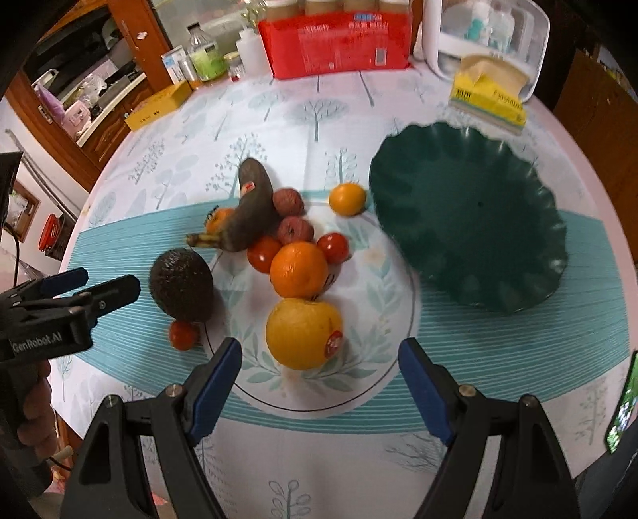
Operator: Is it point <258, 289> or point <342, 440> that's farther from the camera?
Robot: point <258, 289>
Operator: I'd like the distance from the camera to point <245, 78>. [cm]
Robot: approximately 41.4 cm
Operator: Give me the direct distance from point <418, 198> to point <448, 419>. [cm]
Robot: approximately 21.3 cm
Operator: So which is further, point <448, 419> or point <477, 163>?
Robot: point <477, 163>
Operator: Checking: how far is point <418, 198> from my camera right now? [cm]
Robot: approximately 22.5 cm
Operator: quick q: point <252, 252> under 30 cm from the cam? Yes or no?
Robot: yes
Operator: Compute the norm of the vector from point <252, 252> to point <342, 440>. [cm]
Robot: approximately 17.3 cm
